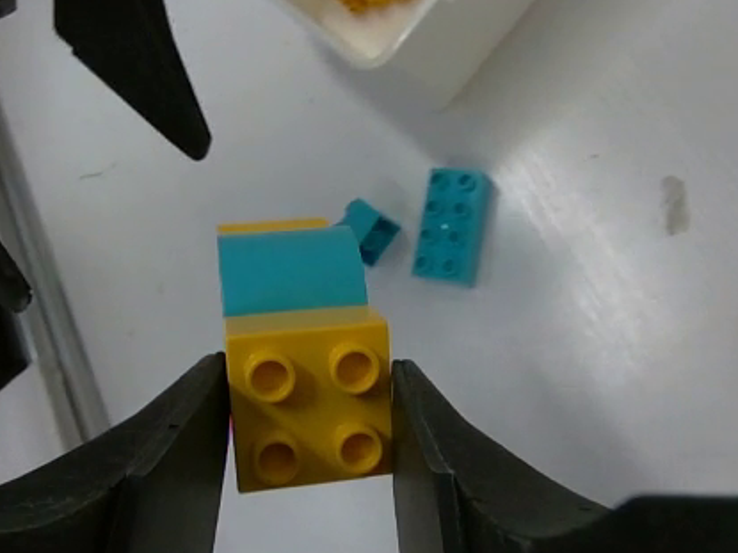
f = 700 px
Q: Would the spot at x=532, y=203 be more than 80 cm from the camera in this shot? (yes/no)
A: no
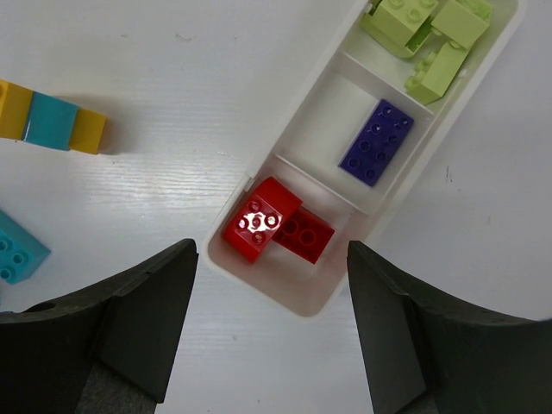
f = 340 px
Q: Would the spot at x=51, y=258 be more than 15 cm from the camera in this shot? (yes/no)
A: yes
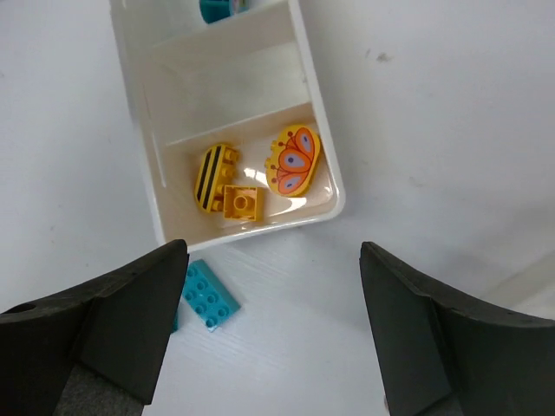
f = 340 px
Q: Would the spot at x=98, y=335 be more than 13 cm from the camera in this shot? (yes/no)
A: no
